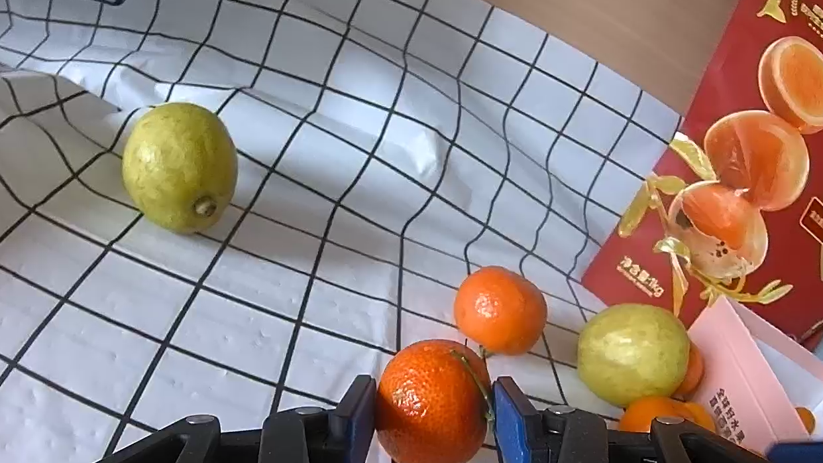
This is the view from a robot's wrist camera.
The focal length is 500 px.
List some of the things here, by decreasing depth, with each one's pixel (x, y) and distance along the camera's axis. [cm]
green pear: [626, 353], 24.2 cm
green pear: [179, 166], 19.3 cm

